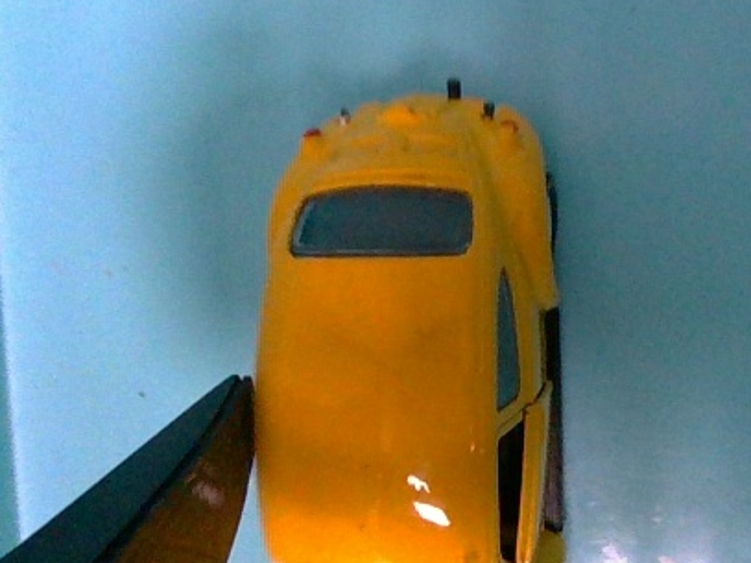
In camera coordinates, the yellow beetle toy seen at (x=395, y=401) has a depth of 3.4 inches.
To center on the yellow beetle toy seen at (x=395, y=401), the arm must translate left.
